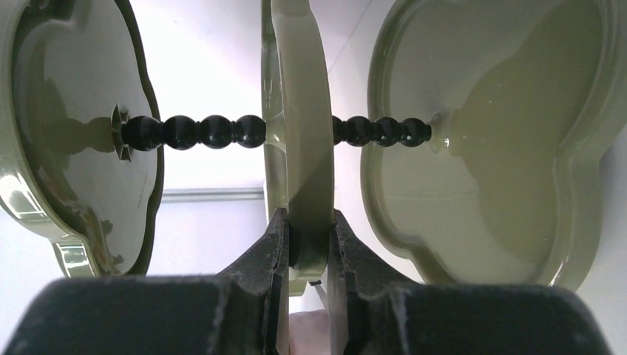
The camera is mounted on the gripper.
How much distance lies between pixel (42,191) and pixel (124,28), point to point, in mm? Pixel (42,191) and pixel (124,28) are 115 mm apart.
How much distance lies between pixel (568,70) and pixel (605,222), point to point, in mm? Pixel (568,70) and pixel (605,222) are 85 mm apart.
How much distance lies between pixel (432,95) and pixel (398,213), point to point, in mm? Pixel (432,95) and pixel (398,213) are 121 mm apart.
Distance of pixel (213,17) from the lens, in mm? In this image, the depth of pixel (213,17) is roughly 384 mm.
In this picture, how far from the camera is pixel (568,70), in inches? Measured from the camera, pixel (568,70) is 6.5 in away.
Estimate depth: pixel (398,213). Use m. In this image, the depth of pixel (398,213) is roughly 0.323 m.
